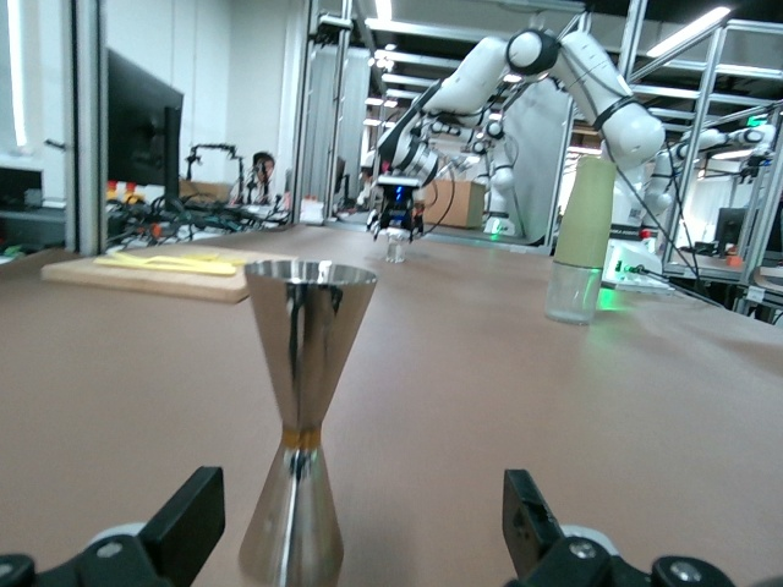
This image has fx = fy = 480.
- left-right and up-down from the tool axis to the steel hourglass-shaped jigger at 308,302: Left: 17 mm, up: 62 mm.
